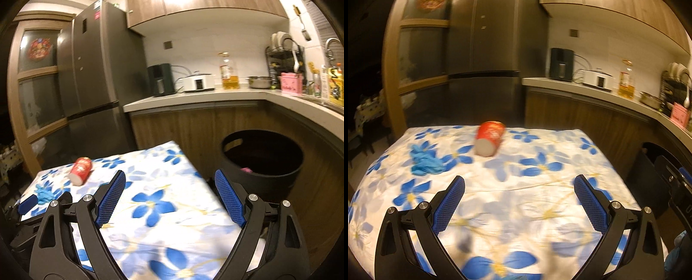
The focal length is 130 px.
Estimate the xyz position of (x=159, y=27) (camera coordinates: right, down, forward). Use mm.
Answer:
(-107, -1102, 983)

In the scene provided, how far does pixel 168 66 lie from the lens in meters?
1.085

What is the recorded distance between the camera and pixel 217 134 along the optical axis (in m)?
0.829

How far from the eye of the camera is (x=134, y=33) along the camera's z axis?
0.987 metres

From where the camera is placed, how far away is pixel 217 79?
3.819 ft

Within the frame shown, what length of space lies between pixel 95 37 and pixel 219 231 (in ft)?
3.831

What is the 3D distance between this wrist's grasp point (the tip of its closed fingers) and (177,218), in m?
0.141

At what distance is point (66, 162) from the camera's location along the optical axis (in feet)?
3.635

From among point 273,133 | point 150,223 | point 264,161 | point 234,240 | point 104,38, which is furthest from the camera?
point 104,38

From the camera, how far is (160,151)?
0.514 m

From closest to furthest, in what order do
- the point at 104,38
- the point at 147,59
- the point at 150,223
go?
the point at 150,223 → the point at 104,38 → the point at 147,59

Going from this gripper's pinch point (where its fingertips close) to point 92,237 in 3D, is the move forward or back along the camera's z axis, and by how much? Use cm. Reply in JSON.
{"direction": "back", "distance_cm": 8.7}

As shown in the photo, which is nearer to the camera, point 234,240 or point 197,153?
point 234,240

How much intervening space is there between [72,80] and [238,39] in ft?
5.337

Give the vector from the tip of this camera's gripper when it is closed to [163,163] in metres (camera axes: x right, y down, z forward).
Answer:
(-0.024, 0.049, 0.293)

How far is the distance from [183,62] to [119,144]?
3.278 ft

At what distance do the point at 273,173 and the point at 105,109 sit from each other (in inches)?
38.89

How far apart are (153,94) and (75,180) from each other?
39.44 inches

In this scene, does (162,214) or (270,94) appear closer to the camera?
(162,214)

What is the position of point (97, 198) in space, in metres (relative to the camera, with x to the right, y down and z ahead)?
(-0.051, 0.042, 0.074)

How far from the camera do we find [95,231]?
46 millimetres

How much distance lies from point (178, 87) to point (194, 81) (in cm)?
32.1

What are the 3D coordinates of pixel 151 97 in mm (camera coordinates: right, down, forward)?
(-203, -432, 1351)

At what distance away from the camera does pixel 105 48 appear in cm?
67.3

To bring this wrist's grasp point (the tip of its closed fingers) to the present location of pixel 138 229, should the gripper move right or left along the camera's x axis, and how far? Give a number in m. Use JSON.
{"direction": "left", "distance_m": 0.059}

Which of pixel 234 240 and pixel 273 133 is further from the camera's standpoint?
pixel 273 133

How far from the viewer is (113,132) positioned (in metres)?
0.885
